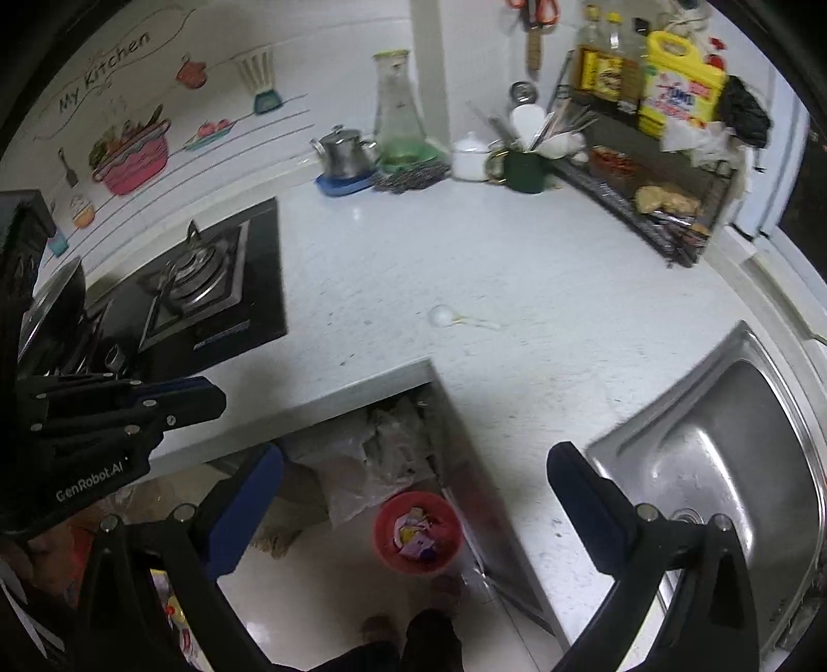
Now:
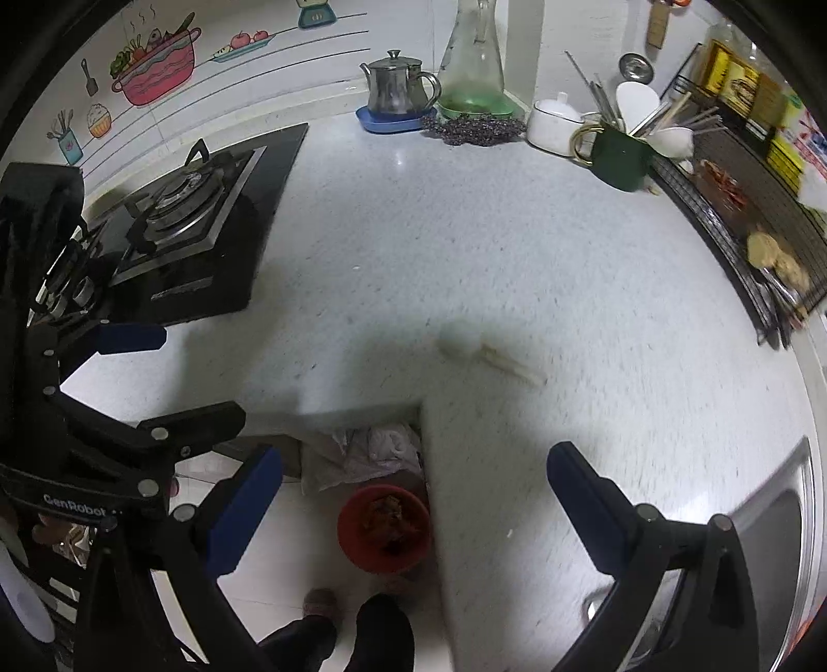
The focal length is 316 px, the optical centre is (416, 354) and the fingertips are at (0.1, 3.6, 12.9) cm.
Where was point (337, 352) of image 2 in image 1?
[364, 343]
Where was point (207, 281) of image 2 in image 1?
[246, 323]
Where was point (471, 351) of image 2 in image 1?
[454, 322]
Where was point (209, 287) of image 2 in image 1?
[248, 328]
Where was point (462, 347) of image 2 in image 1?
[447, 320]
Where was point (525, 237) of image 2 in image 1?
[469, 245]
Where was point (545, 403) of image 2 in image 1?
[520, 342]
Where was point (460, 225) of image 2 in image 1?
[421, 249]
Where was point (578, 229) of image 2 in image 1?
[506, 231]
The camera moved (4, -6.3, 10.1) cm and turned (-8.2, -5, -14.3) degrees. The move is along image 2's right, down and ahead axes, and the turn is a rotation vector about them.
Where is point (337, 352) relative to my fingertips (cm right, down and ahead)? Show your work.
Match in image 1: (364, 343)
Lens distortion: small
With the camera's turn undone = (364, 343) rotated by (8.2, 5, 14.3) degrees = (401, 289)
Disparity in x = 401 - 337 = 64 px
Pixels from centre = 401 - 416 = -15 px
Depth = (focal length · move right - pixels from centre · move ahead) / disparity = (316 · 4 - (-15) · 10.1) / 64 = (1264 - (-151.5)) / 64 = 1415.5 / 64 = 22.1 cm
Right of the camera = (x - centre x) · depth / focal length = (337 - 416) · 22.1 / 316 = -5.5 cm
Down from the camera = (y - centre y) · depth / focal length = (352 - 354) · 22.1 / 316 = -0.1 cm
From the fingertips = (right, down, depth) - fingertips = (-5.5, -0.1, 22.1) - (0.1, 3.6, 12.9) = (-5.6, -3.7, 9.2) cm
Between the fingers? no
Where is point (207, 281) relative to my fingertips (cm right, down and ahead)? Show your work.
Match in image 1: (246, 323)
Lens distortion: too large to triangulate
Depth ≈ 24.5 cm
Right of the camera ≈ -19.7 cm
Down from the camera ≈ -6.9 cm
From the fingertips = (right, down, depth) - fingertips = (-19.7, -6.9, 24.5) - (0.1, 3.6, 12.9) = (-19.8, -10.5, 11.6) cm
Between the fingers? no
